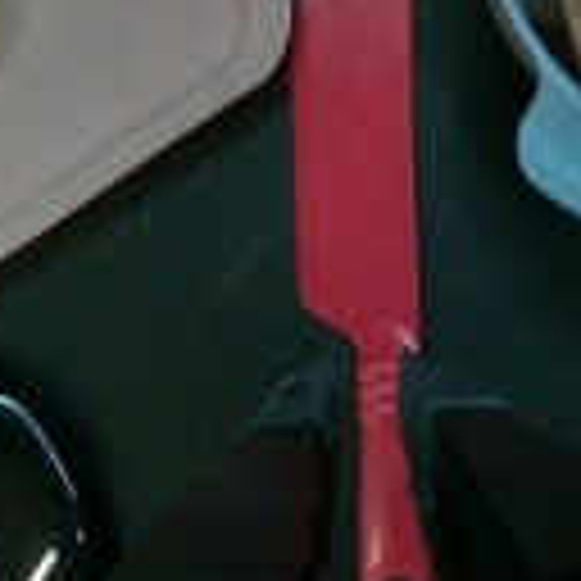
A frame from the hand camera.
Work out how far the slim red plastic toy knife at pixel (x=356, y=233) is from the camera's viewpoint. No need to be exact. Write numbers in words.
twenty-four centimetres
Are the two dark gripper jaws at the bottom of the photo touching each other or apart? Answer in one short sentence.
The two jaws are apart.
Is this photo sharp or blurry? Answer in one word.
Blurry
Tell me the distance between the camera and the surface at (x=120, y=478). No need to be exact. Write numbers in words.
twenty-five centimetres
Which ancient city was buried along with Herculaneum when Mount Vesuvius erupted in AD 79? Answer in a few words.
Pompeii
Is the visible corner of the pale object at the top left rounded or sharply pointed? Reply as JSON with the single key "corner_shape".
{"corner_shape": "rounded"}
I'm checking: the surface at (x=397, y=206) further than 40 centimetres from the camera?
no
